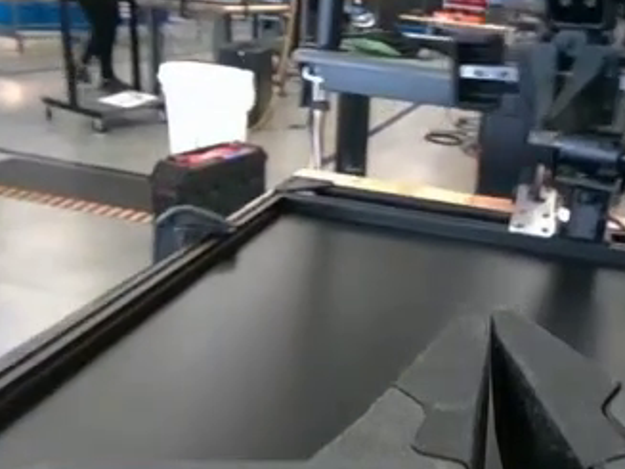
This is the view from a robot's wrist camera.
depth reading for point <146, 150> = 4.0m
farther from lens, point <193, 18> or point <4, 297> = Point <193, 18>
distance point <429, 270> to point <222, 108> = 2.7m
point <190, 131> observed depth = 3.3m
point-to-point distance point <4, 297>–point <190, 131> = 1.3m
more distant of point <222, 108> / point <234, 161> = Point <222, 108>
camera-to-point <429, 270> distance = 0.6m
